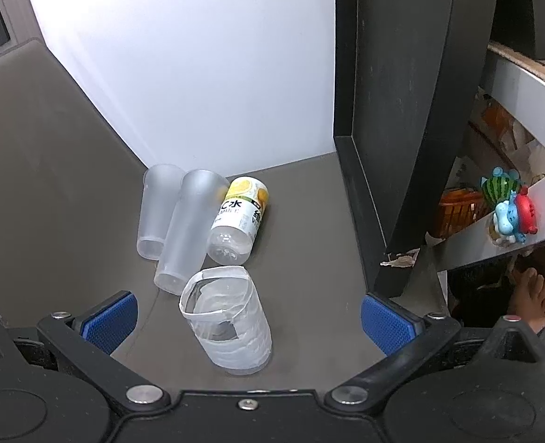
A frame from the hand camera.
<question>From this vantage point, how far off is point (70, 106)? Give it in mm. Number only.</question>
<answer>469</answer>
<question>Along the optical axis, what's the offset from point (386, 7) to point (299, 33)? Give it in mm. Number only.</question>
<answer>156</answer>
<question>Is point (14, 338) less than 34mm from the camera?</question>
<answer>No</answer>
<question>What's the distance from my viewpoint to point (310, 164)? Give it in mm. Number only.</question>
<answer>600</answer>
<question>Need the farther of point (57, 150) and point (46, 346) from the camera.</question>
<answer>point (57, 150)</answer>
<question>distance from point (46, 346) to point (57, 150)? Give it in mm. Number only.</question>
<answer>458</answer>
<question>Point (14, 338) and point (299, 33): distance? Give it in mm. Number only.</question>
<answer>542</answer>
